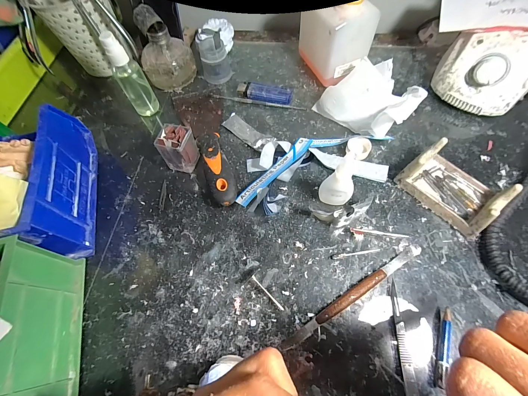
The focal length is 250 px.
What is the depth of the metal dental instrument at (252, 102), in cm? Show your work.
Edges: (211, 96), (306, 109)
Actual size ≈ 14.3 cm
Size in pixels = √((306 - 211)² + (109 - 96)²) = 96 px
Distance from the camera = focal length × actual size / size in pixels = 250 × 14.3 / 96 = 37.2 cm
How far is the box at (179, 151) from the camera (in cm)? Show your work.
Edges: (176, 124), (176, 171)
Actual size ≈ 5.7 cm
Size in pixels = 171 - 124 = 47 px
Distance from the camera = focal length × actual size / size in pixels = 250 × 5.7 / 47 = 30.3 cm
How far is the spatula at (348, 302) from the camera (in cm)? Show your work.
Edges: (279, 350), (418, 245)
Actual size ≈ 17.2 cm
Size in pixels = √((418 - 279)² + (350 - 245)²) = 174 px
Distance from the camera = focal length × actual size / size in pixels = 250 × 17.2 / 174 = 24.7 cm
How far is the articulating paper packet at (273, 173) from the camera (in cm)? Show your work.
Edges: (239, 204), (309, 139)
Actual size ≈ 11.4 cm
Size in pixels = √((309 - 239)² + (204 - 139)²) = 96 px
Distance from the camera = focal length × actual size / size in pixels = 250 × 11.4 / 96 = 29.7 cm
